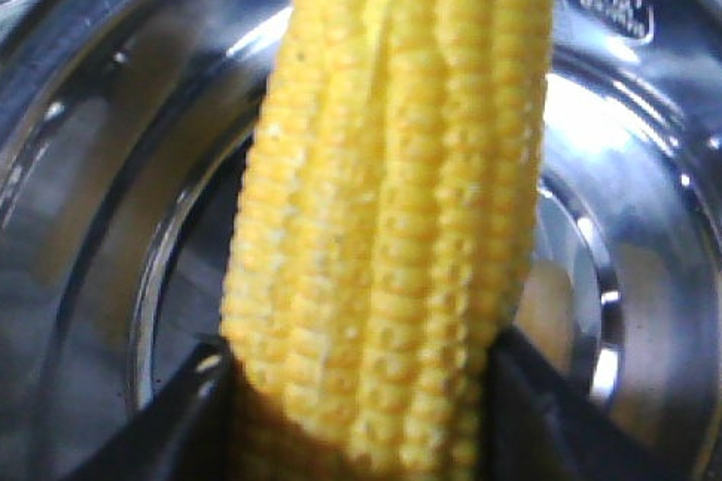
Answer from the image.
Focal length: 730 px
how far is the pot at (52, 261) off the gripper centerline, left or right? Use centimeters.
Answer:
From here, 8.8 centimeters left.
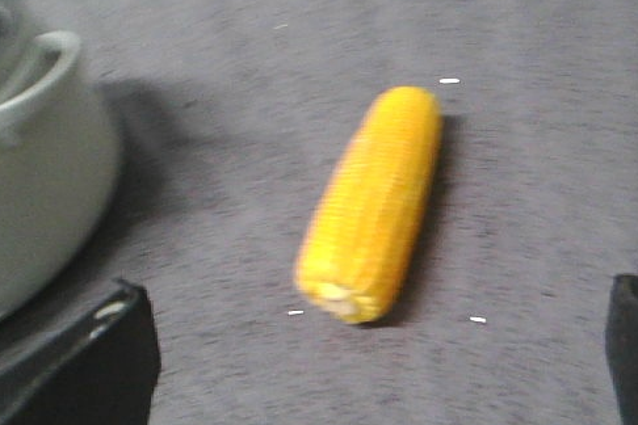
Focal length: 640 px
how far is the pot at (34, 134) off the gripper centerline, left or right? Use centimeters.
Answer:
From here, 18.1 centimeters left.
